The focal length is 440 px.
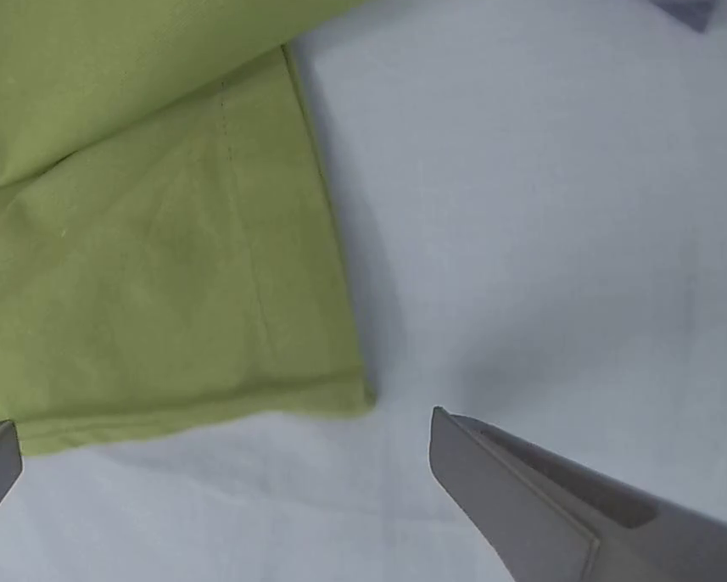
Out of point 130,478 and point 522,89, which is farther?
point 130,478

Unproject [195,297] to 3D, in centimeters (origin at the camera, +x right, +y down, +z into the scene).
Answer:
(-4.9, 0.3, 12.3)

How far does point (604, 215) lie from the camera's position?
10.0 centimetres

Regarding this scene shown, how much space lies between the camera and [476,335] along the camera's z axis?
0.11m

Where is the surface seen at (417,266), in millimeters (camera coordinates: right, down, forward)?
(13, -6, 113)

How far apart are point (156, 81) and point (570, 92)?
10.9 centimetres

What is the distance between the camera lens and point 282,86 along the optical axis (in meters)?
0.12

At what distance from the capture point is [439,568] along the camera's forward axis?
0.376ft

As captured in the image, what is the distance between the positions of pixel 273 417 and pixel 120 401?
0.05 m

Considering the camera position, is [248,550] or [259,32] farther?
[248,550]

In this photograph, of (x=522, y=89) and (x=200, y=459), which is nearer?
(x=522, y=89)

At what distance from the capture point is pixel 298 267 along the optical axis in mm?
118

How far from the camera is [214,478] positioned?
0.432 feet

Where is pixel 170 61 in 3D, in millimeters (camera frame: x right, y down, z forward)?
(-49, -62, 100)

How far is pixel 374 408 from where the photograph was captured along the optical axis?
117mm

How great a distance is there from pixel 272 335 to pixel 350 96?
6.9 cm

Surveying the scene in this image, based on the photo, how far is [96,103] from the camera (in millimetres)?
108

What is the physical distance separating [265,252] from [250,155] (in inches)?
1.10

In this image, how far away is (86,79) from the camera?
104 mm

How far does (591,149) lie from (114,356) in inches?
5.72

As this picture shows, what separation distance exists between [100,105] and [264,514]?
137mm
